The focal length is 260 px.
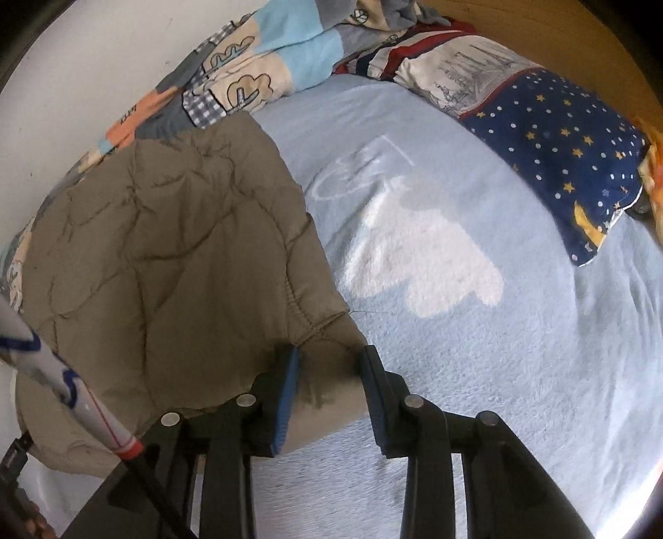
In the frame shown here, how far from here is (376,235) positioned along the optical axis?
0.201 metres

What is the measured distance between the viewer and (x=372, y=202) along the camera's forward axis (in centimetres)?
21.5

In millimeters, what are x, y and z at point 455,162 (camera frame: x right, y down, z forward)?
(145, -140, 237)

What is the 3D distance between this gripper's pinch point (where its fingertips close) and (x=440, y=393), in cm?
7.7

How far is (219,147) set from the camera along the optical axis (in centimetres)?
19.8

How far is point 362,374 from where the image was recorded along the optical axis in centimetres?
10.5

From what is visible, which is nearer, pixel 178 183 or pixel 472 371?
pixel 472 371

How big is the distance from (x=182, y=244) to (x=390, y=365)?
15.4cm

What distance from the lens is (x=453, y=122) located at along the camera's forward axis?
0.280 metres

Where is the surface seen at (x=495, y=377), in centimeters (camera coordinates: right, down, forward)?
(11.1, 6.0, 13.4)

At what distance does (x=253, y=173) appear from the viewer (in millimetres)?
168

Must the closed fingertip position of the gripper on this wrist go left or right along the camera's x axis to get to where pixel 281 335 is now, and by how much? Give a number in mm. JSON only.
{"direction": "left", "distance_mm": 22}

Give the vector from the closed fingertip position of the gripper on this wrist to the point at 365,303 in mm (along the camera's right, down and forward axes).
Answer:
(26, -24, 48)

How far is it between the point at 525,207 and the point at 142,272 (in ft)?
1.104

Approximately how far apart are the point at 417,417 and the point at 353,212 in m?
0.182

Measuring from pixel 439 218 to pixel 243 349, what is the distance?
185mm

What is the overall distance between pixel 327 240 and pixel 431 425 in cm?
17.0

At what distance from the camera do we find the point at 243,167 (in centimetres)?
17.4

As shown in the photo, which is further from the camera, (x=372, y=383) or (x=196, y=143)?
(x=196, y=143)

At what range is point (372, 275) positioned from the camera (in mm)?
186

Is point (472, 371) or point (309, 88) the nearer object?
point (472, 371)

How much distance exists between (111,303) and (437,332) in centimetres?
22.3

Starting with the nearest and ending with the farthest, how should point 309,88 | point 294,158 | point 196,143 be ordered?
point 196,143 < point 294,158 < point 309,88

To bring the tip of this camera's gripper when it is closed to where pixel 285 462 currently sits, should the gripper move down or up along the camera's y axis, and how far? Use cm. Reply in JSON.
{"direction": "down", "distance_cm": 8.1}

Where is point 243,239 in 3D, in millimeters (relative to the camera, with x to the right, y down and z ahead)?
(-48, -27, 140)

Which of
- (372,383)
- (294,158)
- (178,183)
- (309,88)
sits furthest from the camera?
(309,88)

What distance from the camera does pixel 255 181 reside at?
0.537 feet
